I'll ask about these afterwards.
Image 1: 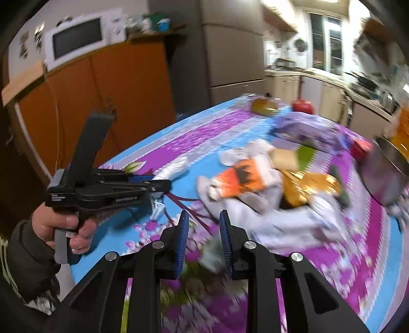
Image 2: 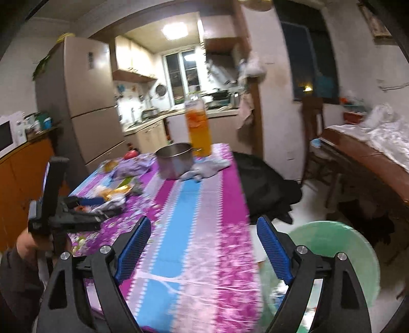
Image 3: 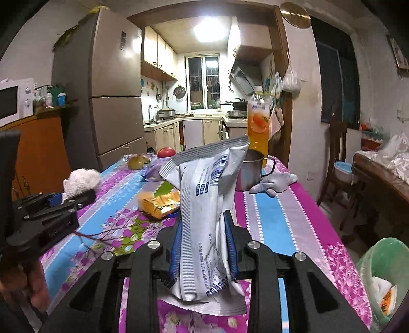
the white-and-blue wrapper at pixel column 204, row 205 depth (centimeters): 9.6
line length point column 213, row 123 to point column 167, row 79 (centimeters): 136.4
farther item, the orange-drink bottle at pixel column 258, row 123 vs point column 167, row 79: point column 167, row 79
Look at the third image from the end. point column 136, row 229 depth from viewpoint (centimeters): 20.5
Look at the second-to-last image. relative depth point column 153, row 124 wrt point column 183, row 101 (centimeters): -110.7
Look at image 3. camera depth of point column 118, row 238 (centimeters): 26.2
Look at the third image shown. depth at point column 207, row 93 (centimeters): 323.8
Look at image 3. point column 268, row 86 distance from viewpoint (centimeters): 161.2
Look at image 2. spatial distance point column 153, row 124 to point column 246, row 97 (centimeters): 152.0
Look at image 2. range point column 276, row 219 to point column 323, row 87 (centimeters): 156.5
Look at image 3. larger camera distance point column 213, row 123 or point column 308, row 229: point column 213, row 123
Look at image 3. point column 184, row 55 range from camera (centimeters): 279.9
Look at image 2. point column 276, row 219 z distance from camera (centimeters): 119.7
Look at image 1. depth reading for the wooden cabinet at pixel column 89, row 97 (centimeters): 52.0
